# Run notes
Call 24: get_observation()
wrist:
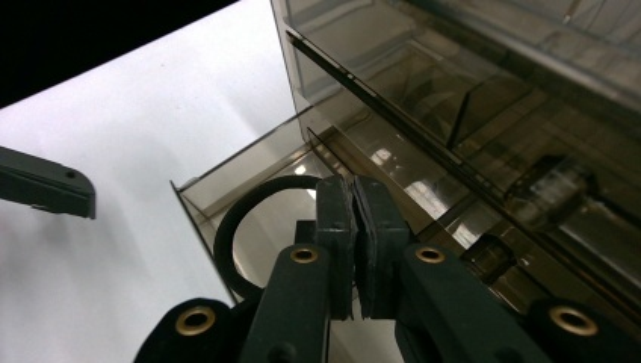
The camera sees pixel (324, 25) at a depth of 10 cm.
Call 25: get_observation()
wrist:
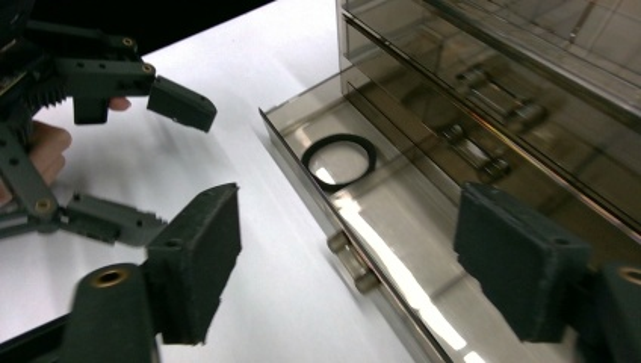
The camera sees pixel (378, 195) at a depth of 20 cm.
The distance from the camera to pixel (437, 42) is 15 cm.
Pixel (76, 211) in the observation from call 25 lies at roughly 14 cm from the camera.
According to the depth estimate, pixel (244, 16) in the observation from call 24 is 26 cm from the camera.
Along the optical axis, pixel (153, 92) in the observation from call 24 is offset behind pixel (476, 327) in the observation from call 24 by 18 cm.
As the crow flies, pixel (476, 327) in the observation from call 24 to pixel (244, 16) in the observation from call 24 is 28 cm.
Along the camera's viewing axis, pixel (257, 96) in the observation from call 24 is 21 cm out.
